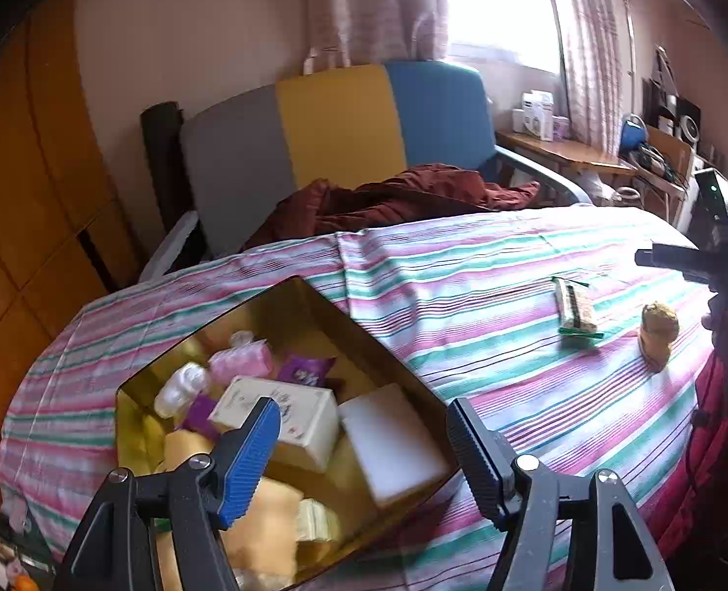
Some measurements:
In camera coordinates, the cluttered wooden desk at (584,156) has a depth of 0.887 m.
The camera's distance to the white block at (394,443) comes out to 0.206 m.
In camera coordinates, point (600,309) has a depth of 0.313 m.
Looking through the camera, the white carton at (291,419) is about 0.202 m away.
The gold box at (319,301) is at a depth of 0.325 m.
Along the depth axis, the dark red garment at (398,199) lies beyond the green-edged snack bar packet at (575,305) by 0.328 m.
